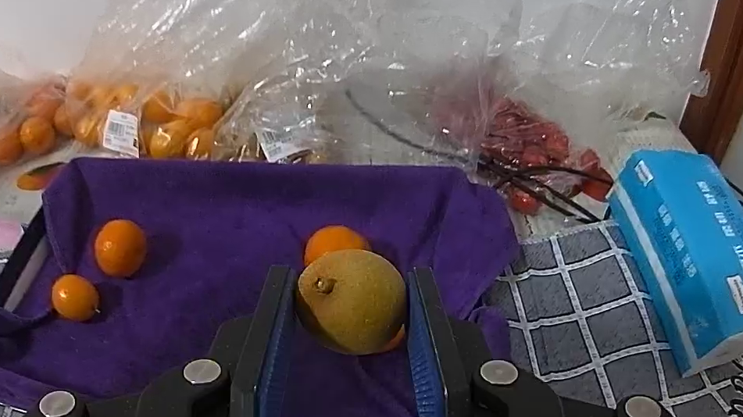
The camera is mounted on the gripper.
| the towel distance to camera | 14.1 in |
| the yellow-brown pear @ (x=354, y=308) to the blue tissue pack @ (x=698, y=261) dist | 9.8 in |
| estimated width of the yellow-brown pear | 1.0 in |
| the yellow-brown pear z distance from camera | 4.0 in |
